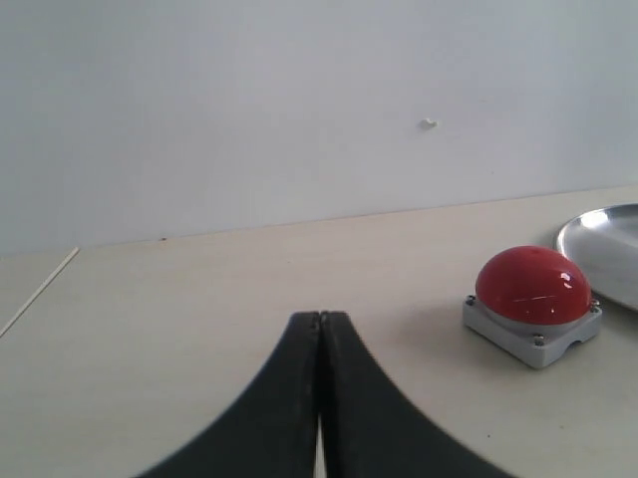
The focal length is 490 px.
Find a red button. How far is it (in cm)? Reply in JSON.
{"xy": [530, 284], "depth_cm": 40.1}
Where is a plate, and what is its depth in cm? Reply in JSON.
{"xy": [599, 239], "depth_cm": 57.5}
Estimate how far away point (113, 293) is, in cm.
59.6
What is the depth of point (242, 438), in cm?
6.7
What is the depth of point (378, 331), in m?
0.469
